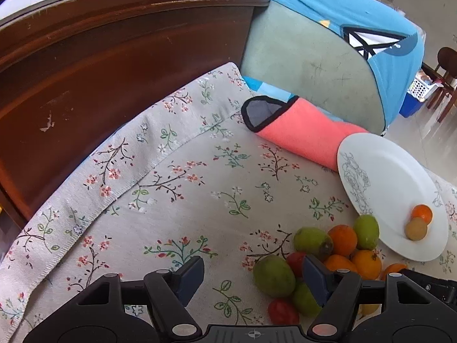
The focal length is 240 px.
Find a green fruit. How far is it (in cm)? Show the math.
Location: (273, 277)
Opposite edges: (259, 289), (289, 266)
Span in the image = √((289 − 259)² + (289 − 266)²) = 38 px
Actual span ≈ 2.8 cm
Distance = focal length × actual span ÷ span in the image = 240 × 2.8 ÷ 38 = 17.7 cm
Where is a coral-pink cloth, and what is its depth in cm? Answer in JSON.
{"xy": [302, 130], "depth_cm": 28.9}
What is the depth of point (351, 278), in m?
0.093
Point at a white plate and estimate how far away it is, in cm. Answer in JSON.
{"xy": [384, 181], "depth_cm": 29.5}
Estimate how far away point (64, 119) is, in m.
0.149
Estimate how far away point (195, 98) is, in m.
0.277
